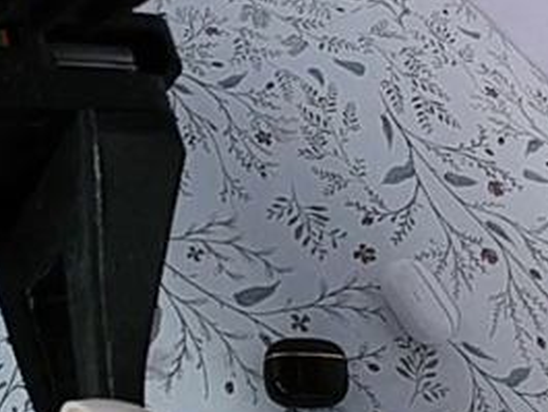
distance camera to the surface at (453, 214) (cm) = 55.7
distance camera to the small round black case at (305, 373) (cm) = 42.3
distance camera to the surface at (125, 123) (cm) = 12.7
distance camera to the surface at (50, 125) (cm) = 12.3
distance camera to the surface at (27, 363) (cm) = 14.7
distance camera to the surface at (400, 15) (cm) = 71.9
